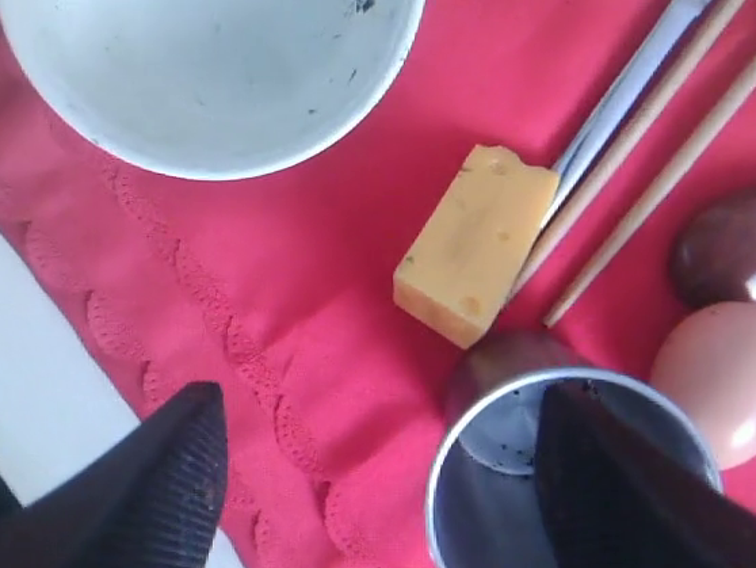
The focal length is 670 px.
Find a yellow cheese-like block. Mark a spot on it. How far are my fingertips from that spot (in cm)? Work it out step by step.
Where the fingertips would meet: at (387, 432), depth ≈ 12.0 cm
Yellow cheese-like block: at (455, 277), depth ≈ 20.9 cm
Ahead = object depth - fingertip depth = 20.9 - 12.0 = 8.9 cm
Right of the fingertips ≈ 2.3 cm
Down from the fingertips ≈ -2.4 cm
Straight-line distance = √(ahead² + right² + down²) = √(8.9² + 2.3² + (-2.4)²) = 9.5 cm
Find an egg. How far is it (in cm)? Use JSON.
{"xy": [724, 365], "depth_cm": 21.6}
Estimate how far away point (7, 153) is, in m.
0.249
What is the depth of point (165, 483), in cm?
8.9
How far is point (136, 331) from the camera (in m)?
0.254
